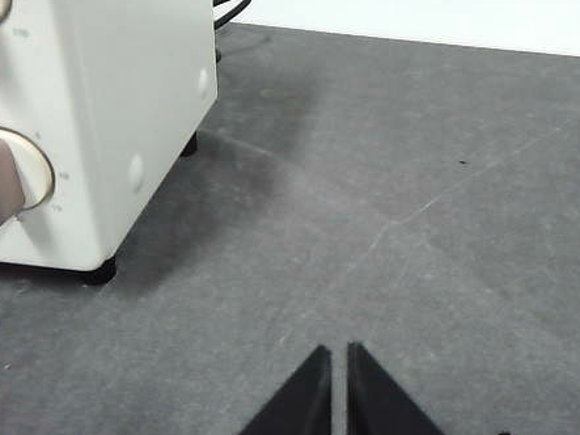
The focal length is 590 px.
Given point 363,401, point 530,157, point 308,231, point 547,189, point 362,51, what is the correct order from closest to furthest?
point 363,401 < point 308,231 < point 547,189 < point 530,157 < point 362,51

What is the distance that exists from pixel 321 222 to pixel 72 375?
0.545 feet

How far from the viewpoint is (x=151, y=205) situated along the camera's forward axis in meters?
0.374

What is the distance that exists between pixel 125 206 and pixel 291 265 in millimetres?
95

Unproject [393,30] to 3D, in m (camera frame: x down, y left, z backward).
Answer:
(-0.216, -0.119, -0.677)

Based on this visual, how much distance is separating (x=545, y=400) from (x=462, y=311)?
6.1cm

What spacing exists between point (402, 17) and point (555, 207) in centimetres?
36.0

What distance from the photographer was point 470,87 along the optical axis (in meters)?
0.566

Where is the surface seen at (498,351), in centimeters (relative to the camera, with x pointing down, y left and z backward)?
(6.5, -10.0, -27.8)

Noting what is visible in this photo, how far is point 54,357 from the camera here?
0.270 meters

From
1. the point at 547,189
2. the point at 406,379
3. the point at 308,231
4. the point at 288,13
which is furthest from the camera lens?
the point at 288,13

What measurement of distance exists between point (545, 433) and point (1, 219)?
238 millimetres

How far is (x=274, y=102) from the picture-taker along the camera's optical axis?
515 millimetres

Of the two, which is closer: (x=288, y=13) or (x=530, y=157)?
(x=530, y=157)

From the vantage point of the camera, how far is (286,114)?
1.625ft

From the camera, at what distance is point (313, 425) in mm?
89

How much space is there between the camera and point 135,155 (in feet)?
0.956

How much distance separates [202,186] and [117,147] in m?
0.127

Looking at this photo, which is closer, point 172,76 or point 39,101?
point 39,101

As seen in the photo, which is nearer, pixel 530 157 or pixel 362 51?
pixel 530 157

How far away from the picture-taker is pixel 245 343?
0.279m

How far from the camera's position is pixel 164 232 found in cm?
35.0

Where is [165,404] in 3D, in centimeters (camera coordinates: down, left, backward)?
(7.8, 5.1, -25.0)
